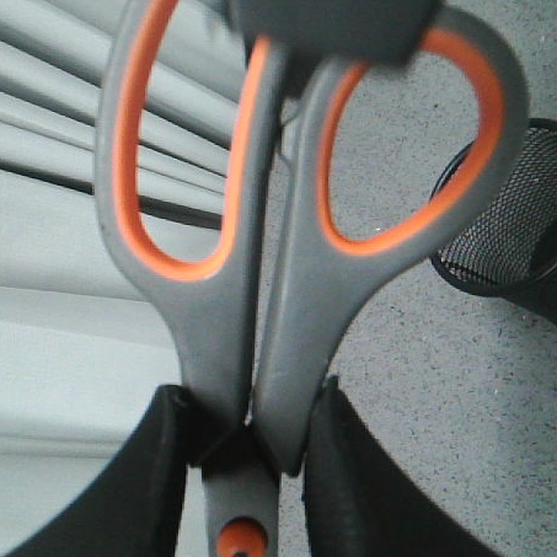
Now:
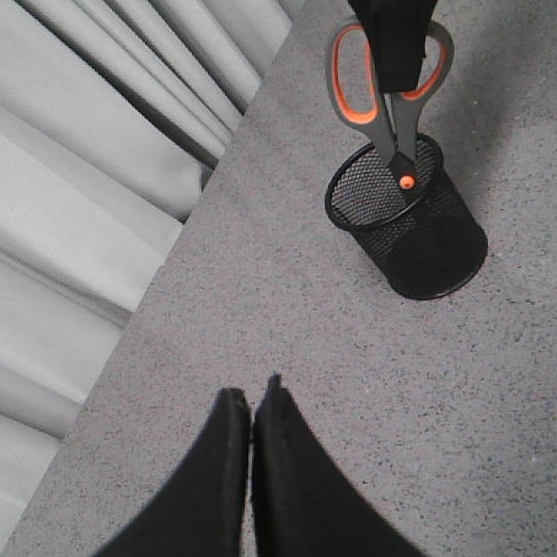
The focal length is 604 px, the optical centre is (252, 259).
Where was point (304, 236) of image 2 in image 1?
[395, 287]
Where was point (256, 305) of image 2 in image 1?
[375, 398]
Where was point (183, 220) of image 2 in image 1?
hidden
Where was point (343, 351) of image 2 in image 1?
[533, 438]
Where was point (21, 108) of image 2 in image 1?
[8, 271]
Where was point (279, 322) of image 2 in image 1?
[418, 415]
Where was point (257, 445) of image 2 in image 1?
on the gripper
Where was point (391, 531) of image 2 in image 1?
on the gripper
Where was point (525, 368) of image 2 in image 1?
out of view
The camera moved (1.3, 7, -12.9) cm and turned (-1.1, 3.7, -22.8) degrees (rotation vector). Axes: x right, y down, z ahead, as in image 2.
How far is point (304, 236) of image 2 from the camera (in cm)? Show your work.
In image 1: (395, 287)
Lens distortion: small
Corrected for the turn = (395, 287) rotated by (1.1, -3.7, 22.8) degrees = (336, 320)
Disparity in y = 320 - 236 = 84 px
Pixels from centre = 320 - 259 = 61 px
Depth = (focal length * move down - pixels from centre * move ahead) / disparity = (604 * 7 - 61 * (-12.9)) / 84 = (4228 - (-786.9)) / 84 = 5014.9 / 84 = 59.7 cm
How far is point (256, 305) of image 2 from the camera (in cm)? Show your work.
In image 1: (375, 398)
Lens distortion: small
Corrected for the turn = (375, 398) rotated by (1.1, -3.7, 22.8) degrees = (275, 414)
Disparity in y = 414 - 305 = 109 px
Pixels from centre = 414 - 259 = 155 px
Depth = (focal length * move down - pixels from centre * move ahead) / disparity = (604 * 7 - 155 * (-12.9)) / 109 = (4228 - (-1999.5)) / 109 = 6227.5 / 109 = 57.1 cm
